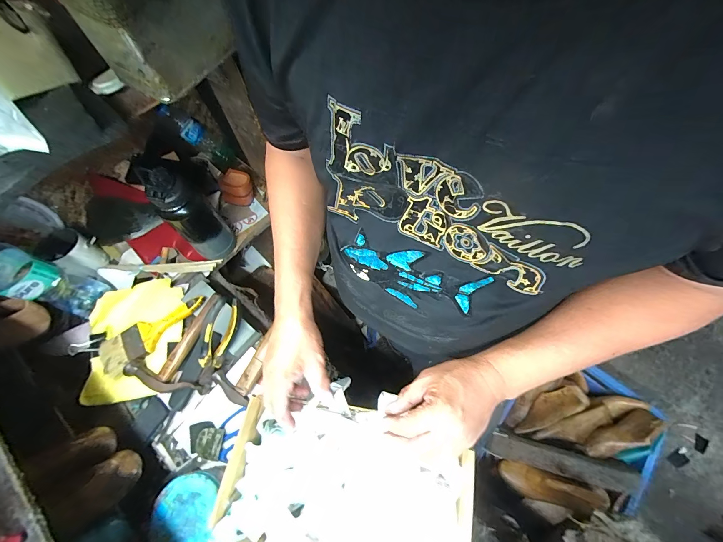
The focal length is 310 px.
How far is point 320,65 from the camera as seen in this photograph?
22.4cm

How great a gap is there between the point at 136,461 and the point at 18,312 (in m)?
0.326

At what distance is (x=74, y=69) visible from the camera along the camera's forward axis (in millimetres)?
460

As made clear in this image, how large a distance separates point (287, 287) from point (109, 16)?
1.102ft

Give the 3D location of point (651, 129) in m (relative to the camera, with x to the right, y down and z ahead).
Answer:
(0.142, -0.069, 0.150)

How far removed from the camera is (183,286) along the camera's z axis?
0.670 meters

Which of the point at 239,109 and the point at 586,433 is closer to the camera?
the point at 239,109

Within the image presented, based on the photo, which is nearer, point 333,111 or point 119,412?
point 333,111

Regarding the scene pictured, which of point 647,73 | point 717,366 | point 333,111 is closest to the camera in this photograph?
point 647,73

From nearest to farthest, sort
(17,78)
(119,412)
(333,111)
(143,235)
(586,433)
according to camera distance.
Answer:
(333,111), (17,78), (119,412), (143,235), (586,433)

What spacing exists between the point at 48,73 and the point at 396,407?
0.669 metres

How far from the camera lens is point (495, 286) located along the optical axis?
270 mm

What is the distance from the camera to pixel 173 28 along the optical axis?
367 mm

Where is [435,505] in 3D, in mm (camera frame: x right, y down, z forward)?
(96, 305, 398)

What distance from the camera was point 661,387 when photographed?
3.714 feet

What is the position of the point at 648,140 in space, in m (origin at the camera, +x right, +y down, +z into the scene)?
(0.143, -0.065, 0.153)

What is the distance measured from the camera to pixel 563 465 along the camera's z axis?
80.5cm

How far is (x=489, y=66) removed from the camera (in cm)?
16.6

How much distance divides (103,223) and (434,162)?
2.703 feet

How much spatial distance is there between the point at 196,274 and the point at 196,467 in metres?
0.379

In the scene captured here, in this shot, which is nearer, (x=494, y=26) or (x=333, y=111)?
(x=494, y=26)

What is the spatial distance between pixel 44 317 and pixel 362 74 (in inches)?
27.71

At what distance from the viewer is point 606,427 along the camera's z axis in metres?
0.848
